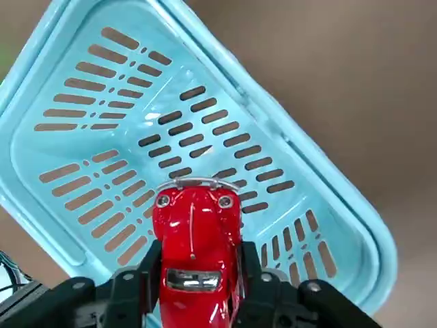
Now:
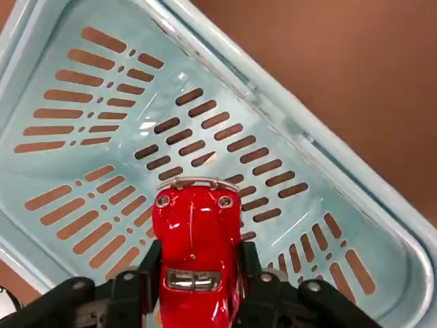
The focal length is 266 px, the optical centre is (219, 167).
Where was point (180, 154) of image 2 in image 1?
[180, 145]
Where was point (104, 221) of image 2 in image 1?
[106, 199]
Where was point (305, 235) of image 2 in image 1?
[287, 228]
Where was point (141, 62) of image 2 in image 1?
[150, 59]
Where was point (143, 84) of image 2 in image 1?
[151, 78]
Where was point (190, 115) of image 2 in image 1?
[192, 110]
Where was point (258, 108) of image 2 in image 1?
[245, 109]
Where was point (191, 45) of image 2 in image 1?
[192, 51]
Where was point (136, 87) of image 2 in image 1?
[145, 80]
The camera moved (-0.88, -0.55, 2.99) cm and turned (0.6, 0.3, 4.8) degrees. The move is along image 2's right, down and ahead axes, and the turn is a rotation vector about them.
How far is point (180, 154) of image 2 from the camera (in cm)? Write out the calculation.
Same point in image 1: (180, 145)
Lens distortion: small
Without the rotation = (180, 145) rotated by (-0.6, -0.3, -4.8) degrees = (177, 151)
Shift in x = 177 - 180 = -3 px, too small to triangulate
Depth: about 34.5 cm
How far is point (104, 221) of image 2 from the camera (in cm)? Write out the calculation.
Same point in image 1: (106, 199)
Lens distortion: small
Without the rotation = (106, 199) rotated by (-0.6, -0.3, -4.8) degrees = (107, 211)
Shift in y = 211 - 221 = -10 px
Pixels from centre = 211 - 167 = 44 px
Depth = (focal length * move down - pixels from centre * move ahead) / shift = (266 * (-0.55) - 44 * 2.99) / (-10) = (-146.3 - 131.56) / (-10) = -277.86 / (-10) = 27.8 cm
